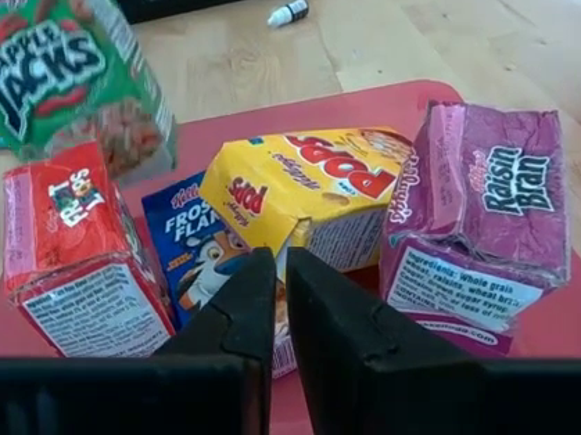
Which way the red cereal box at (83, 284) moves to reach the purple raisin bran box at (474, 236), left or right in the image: right.
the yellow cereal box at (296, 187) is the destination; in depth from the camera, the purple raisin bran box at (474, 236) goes farther
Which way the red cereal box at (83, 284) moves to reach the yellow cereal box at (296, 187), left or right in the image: right.
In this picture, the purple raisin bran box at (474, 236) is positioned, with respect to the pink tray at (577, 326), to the left.
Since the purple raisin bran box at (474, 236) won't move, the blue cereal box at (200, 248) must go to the right in the image to meet it.
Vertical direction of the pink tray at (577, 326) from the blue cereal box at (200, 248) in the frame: down
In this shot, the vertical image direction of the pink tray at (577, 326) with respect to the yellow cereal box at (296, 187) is down.
